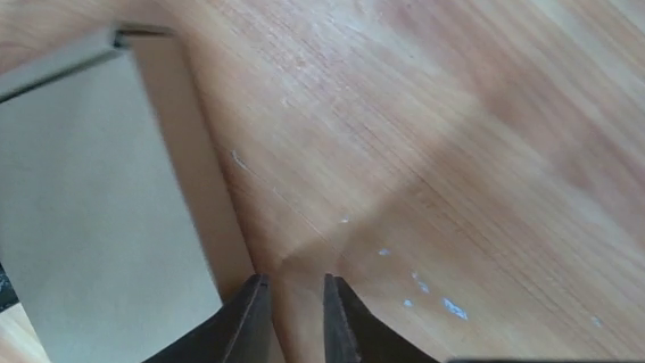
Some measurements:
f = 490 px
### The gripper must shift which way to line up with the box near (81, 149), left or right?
left

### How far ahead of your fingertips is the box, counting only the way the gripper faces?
21 mm

